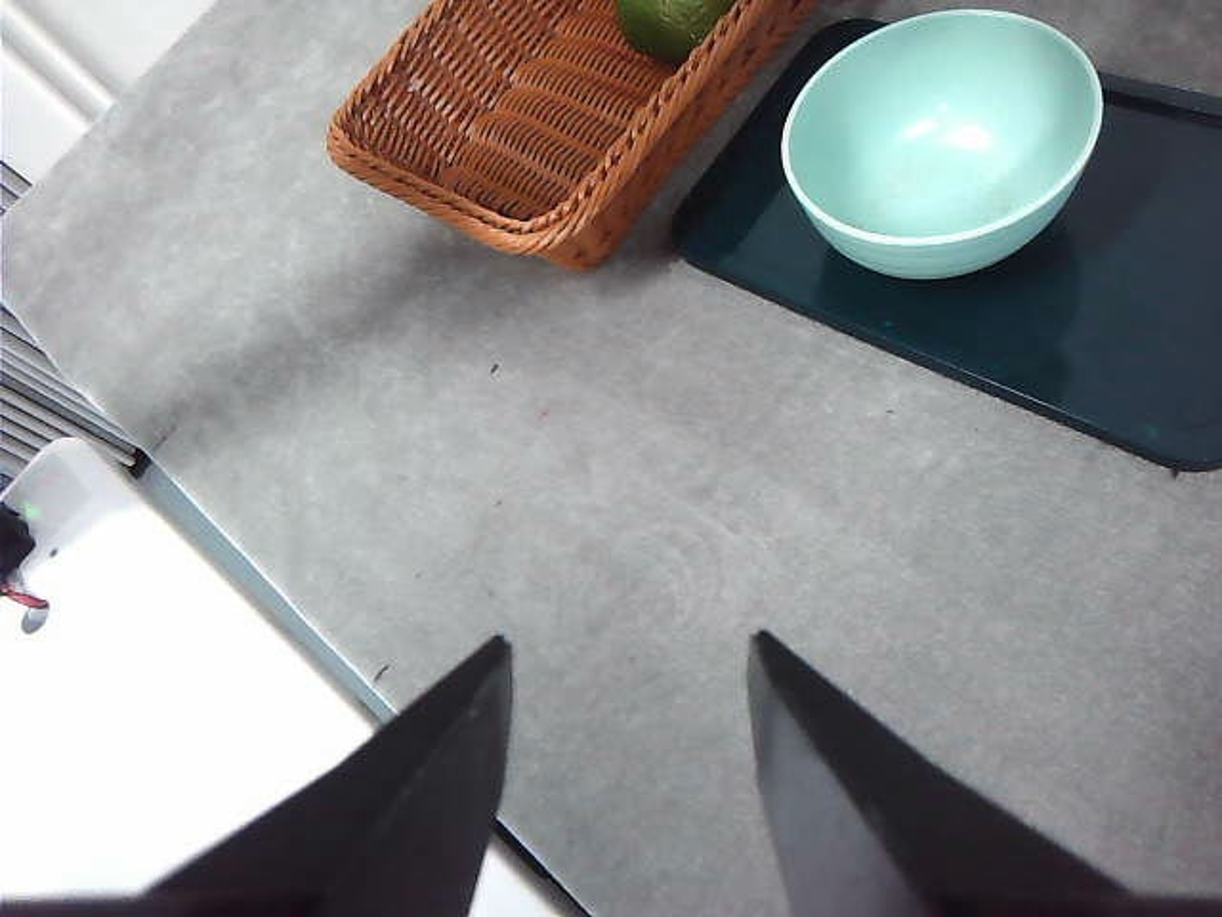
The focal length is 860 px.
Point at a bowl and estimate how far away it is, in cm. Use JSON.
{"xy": [940, 140], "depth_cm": 39.4}
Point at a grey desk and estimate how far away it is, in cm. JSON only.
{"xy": [669, 516], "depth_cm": 37.3}
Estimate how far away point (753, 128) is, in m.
0.452
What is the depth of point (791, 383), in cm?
38.2
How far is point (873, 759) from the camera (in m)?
0.086
